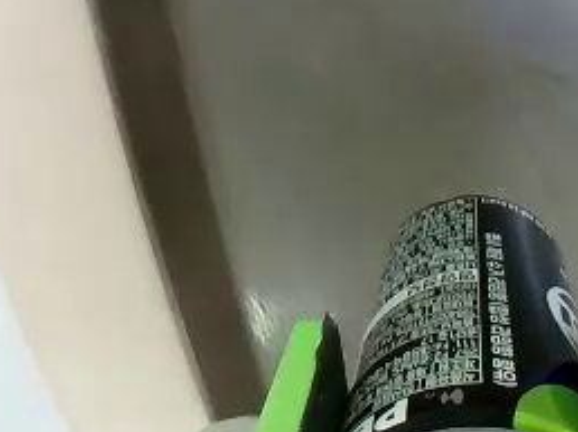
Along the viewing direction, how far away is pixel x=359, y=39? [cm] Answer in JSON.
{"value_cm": 27.3}
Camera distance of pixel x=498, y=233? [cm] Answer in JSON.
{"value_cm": 17.3}
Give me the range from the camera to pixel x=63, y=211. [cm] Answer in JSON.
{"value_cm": 33.2}
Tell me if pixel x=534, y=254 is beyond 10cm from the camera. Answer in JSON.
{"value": true}
